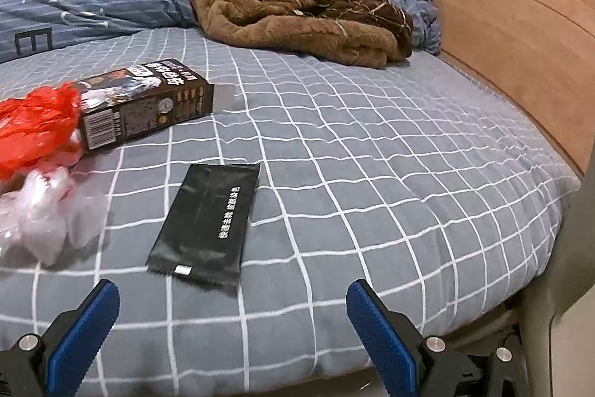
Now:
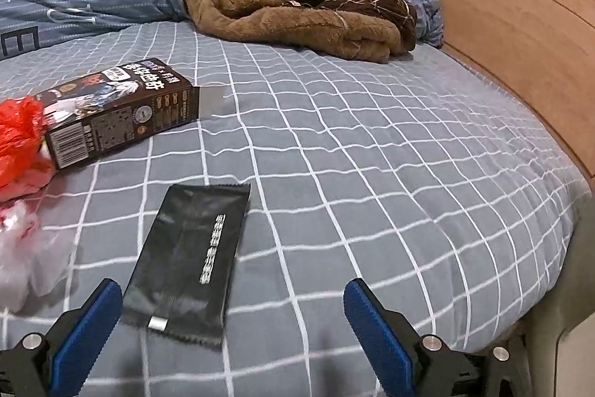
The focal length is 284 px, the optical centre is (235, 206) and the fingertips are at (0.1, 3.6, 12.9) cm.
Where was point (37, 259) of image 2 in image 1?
[78, 214]
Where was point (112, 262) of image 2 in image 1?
[141, 223]
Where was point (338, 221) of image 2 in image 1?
[335, 197]
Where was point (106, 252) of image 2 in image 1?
[135, 215]
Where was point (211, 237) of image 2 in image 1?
[227, 203]
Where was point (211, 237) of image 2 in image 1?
[228, 204]
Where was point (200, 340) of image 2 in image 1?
[219, 283]
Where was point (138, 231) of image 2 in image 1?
[164, 199]
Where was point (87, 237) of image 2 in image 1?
[117, 204]
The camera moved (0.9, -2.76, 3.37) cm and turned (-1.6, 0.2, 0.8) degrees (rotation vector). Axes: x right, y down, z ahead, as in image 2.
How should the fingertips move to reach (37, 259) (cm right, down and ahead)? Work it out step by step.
Same point in image 1: (78, 214)
Lens distortion: too large to triangulate
Estimated depth ≈ 14.6 cm
Right of the camera ≈ -12.6 cm
Down from the camera ≈ 3.4 cm
From the fingertips = (right, down, depth) − fingertips = (-12.6, 3.4, 14.6) − (0.1, 3.6, 12.9) = (-12.7, -0.2, 1.7) cm
Would the fingertips close on that exact spot? no
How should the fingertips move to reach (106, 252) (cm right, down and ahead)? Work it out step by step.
Same point in image 1: (135, 215)
Lens distortion: small
Corrected for the turn = (135, 215) rotated by (1.6, -0.2, -0.8) degrees = (134, 208)
Parallax in y = 208 − 252 = -44 px
Pixels from centre = 208 − 206 = 2 px
Depth = (focal length × move down − pixels from centre × move ahead) / parallax = (284 × (-2.76) − 2 × 3.37) / (-44) = (-783.84 − 6.74) / (-44) = -790.58 / (-44) = 18.0 cm
Right of the camera ≈ -8.9 cm
Down from the camera ≈ 3.2 cm
From the fingertips = (right, down, depth) − fingertips = (-8.9, 3.2, 18.0) − (0.1, 3.6, 12.9) = (-9.0, -0.4, 5.1) cm
Would the fingertips close on that exact spot? no
